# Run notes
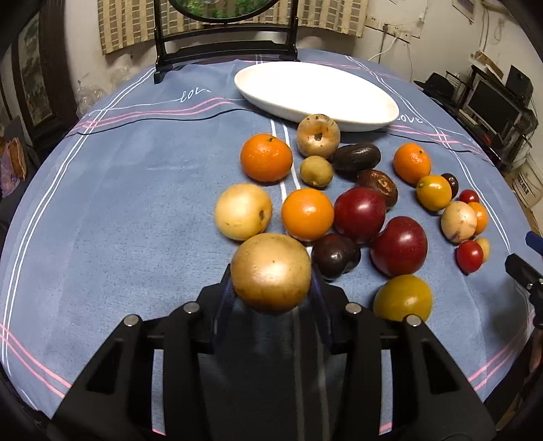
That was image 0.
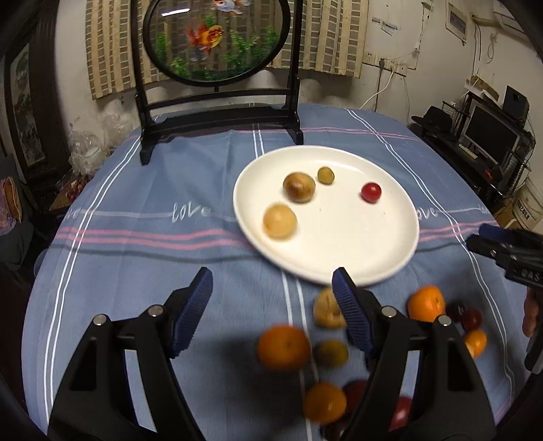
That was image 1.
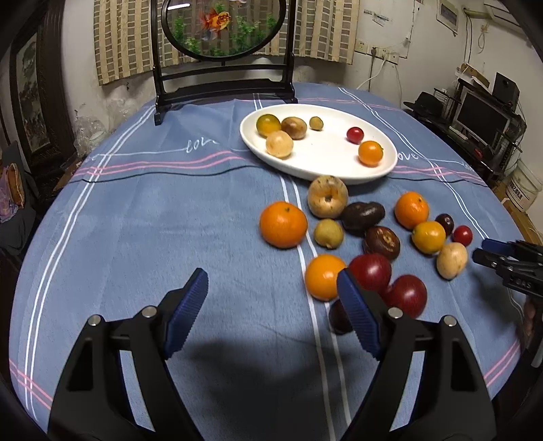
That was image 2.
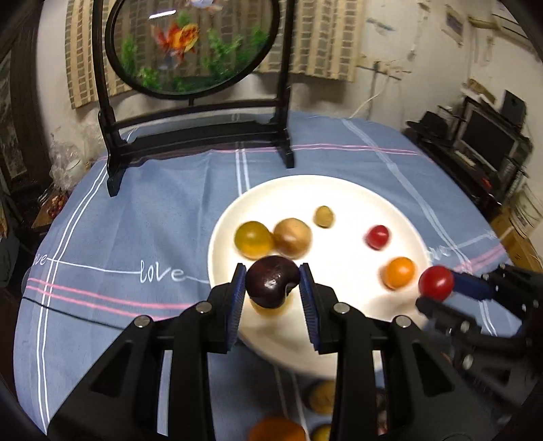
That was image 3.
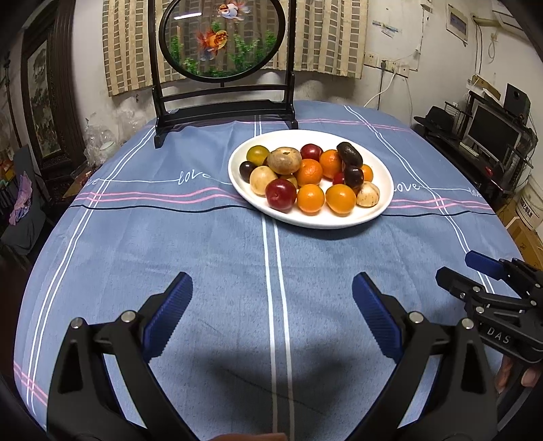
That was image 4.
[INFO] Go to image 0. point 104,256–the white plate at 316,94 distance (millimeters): 358
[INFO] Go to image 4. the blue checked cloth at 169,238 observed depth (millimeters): 238
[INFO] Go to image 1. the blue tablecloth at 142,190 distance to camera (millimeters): 307
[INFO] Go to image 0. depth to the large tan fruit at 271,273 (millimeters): 96
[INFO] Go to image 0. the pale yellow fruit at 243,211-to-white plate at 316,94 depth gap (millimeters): 173
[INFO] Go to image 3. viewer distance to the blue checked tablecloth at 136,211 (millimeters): 263
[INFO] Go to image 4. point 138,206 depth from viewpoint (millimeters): 271
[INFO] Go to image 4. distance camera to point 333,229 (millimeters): 253
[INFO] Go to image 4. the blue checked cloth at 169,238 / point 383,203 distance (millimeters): 280
